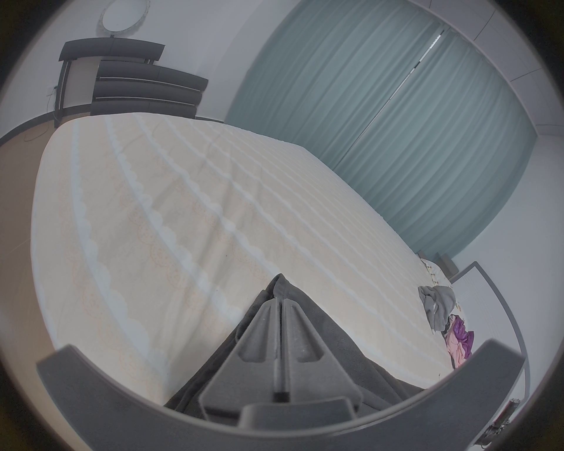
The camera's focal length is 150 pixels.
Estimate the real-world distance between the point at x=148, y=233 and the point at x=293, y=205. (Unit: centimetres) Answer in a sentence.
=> Between the point at x=148, y=233 and the point at x=293, y=205, the distance is 27.4 cm.
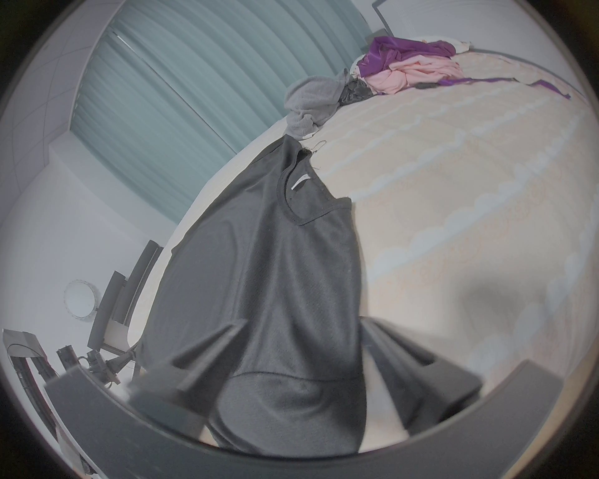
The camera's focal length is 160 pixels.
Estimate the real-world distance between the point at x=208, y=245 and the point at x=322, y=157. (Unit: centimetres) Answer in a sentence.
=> Between the point at x=208, y=245 and the point at x=322, y=157, the distance is 27.4 cm.
